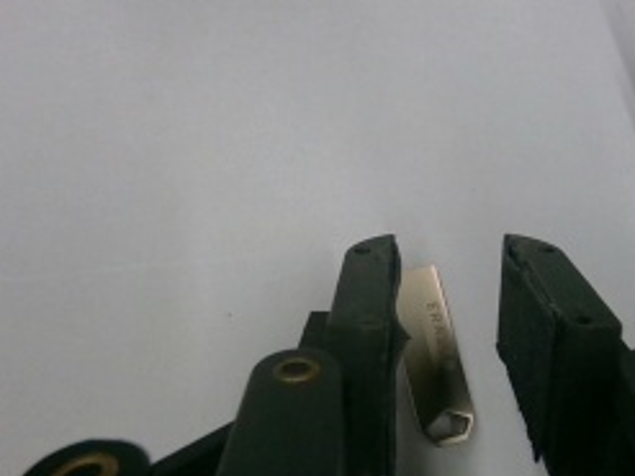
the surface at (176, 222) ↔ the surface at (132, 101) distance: 3.8 cm
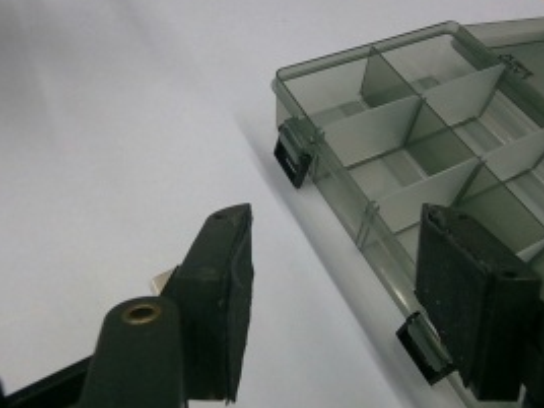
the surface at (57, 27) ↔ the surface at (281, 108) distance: 18.6 cm
